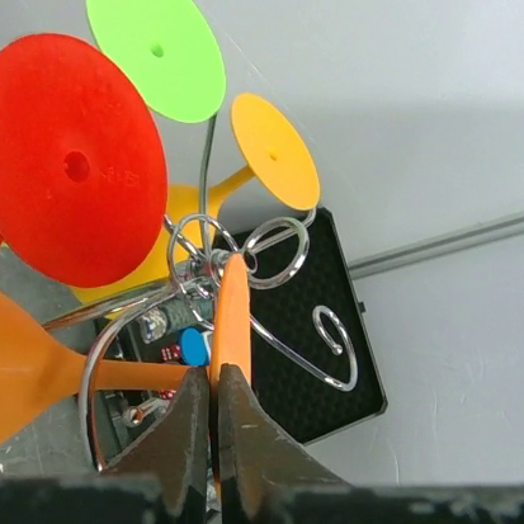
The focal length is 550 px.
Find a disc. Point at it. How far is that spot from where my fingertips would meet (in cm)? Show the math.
Where the fingertips would meet: pixel (218, 375), depth ≈ 14.9 cm
Disc: pixel (61, 130), depth ≈ 16.2 cm
Forward = object depth - fingertip depth = 16.2 - 14.9 = 1.3 cm
Right of the fingertips ≈ -4.7 cm
Down from the fingertips ≈ -7.1 cm
Straight-line distance = sqrt(forward^2 + right^2 + down^2) = sqrt(1.3^2 + (-4.7)^2 + (-7.1)^2) = 8.6 cm
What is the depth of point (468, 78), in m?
0.624
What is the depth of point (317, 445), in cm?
99.3
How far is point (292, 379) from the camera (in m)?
0.822
